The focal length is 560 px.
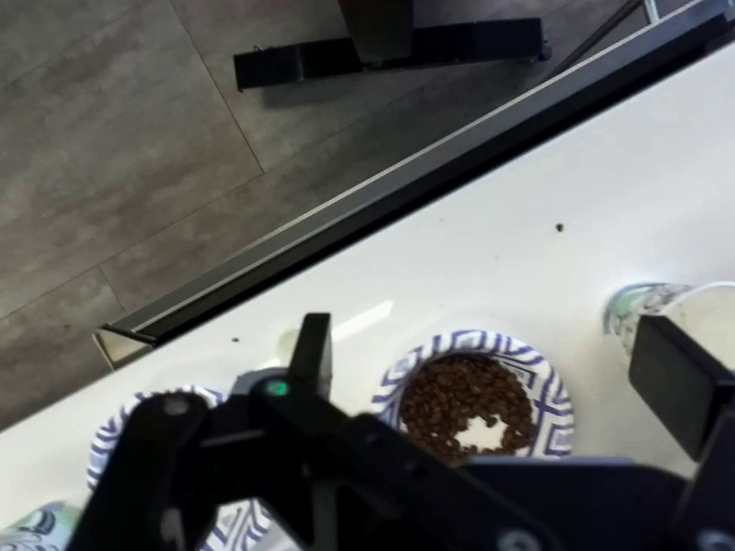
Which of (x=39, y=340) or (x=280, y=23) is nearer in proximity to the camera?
(x=280, y=23)

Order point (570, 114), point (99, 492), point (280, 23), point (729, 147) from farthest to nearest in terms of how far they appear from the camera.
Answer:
point (280, 23), point (570, 114), point (729, 147), point (99, 492)

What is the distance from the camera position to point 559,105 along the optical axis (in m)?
0.46

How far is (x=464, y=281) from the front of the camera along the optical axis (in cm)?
43.2

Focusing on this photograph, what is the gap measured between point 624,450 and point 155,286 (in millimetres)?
1162

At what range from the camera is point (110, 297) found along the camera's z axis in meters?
1.37

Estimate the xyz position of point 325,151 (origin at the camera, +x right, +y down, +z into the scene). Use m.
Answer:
(-0.095, -0.281, 1.280)

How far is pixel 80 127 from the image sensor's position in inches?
51.99

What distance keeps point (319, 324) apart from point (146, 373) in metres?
0.36

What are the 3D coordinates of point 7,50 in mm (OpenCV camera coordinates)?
(-830, -518, 1311)

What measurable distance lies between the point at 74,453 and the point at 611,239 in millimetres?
467

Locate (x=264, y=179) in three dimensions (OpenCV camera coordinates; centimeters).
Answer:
(-23.7, -22.1, 129.8)

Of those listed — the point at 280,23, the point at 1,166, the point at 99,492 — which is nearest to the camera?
the point at 99,492

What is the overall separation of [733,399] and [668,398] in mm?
26

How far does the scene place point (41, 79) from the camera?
1313 mm

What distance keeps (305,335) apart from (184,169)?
1.27 meters

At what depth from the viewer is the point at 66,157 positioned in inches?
52.44

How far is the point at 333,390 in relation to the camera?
447mm

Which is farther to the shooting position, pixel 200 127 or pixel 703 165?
pixel 200 127

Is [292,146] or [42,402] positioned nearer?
[292,146]

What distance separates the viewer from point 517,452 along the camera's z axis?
438mm

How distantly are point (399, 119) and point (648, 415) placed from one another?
0.96 metres

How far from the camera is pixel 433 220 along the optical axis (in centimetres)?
42.9
